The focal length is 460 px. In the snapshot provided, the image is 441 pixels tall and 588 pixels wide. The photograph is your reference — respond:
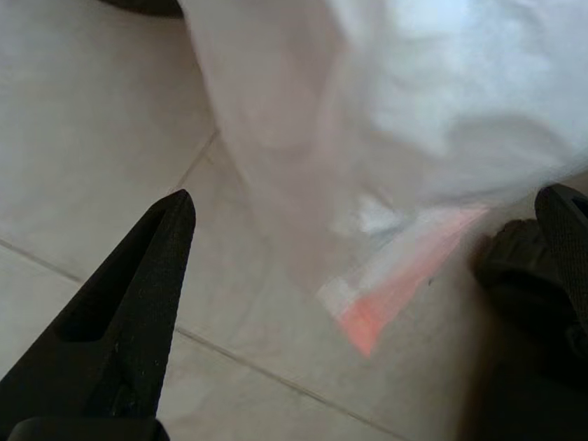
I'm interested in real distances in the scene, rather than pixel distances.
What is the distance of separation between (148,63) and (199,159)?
0.07 m

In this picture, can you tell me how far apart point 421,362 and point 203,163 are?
11.40 inches

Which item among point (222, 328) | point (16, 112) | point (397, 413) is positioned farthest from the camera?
point (397, 413)

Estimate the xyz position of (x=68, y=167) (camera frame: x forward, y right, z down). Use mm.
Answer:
(296, -141, -33)

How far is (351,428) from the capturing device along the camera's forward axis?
0.42 m

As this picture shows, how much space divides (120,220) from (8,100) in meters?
0.09

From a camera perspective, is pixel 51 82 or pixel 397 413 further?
pixel 397 413

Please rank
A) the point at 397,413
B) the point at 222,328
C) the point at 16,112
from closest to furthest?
1. the point at 16,112
2. the point at 222,328
3. the point at 397,413

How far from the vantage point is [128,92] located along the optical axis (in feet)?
1.01

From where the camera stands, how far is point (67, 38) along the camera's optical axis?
0.949ft

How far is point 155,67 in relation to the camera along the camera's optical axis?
31.2 cm

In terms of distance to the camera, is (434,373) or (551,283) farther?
(434,373)

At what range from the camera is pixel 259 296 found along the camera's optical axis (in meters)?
0.36

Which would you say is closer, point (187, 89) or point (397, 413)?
point (187, 89)

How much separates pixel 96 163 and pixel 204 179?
70 millimetres

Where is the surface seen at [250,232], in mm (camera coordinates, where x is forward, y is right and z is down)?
(355, -33, 9)

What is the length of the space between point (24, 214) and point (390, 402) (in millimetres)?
348

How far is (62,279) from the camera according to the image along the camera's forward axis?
0.30 metres

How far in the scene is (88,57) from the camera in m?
0.29

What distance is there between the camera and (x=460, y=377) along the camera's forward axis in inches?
18.84

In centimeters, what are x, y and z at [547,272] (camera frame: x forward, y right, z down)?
(37.1, 21.4, 4.4)

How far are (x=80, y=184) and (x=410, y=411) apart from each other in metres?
0.36

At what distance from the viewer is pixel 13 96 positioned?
0.28 metres
